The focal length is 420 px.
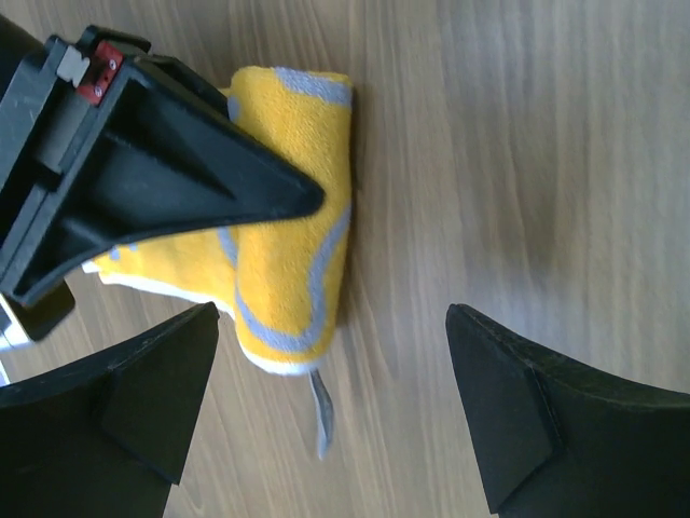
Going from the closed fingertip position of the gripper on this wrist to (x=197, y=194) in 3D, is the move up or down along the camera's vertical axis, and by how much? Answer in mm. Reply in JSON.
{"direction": "up", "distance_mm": 43}

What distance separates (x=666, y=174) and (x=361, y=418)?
0.183m

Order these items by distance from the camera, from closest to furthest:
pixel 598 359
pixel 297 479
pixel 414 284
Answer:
pixel 598 359, pixel 414 284, pixel 297 479

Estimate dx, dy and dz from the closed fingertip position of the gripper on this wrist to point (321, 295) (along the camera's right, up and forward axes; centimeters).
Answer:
(-0.6, 0.3, 3.9)

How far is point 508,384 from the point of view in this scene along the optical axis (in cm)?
9.6

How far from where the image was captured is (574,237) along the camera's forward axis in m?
0.157

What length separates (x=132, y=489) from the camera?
9.2cm

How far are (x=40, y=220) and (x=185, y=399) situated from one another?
8.4 cm

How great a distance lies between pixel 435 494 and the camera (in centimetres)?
23.0

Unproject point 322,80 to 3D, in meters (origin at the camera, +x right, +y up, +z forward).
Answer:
(-0.010, 0.070, 0.160)

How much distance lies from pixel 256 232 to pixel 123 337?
23.0 cm

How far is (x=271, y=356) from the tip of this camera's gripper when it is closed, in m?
0.054

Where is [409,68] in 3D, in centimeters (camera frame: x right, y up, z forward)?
(2.4, 7.8, 16.8)

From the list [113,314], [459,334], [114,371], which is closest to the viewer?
[114,371]

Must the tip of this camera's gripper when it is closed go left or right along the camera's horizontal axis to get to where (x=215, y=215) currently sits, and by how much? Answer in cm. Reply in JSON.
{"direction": "left", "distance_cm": 4.6}

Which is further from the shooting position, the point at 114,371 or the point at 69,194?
the point at 69,194

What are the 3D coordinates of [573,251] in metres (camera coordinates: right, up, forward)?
(0.085, 0.005, 0.159)

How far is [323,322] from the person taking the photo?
191mm

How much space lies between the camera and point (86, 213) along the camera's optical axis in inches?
6.05

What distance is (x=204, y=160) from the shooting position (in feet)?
0.505

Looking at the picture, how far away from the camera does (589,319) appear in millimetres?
164

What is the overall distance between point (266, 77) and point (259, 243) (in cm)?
6.5

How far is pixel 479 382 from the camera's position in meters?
0.117

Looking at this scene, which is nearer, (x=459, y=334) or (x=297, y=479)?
(x=459, y=334)

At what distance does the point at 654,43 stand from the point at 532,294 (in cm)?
9.3

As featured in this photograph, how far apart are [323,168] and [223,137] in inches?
1.57

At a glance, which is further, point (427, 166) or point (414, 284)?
point (414, 284)
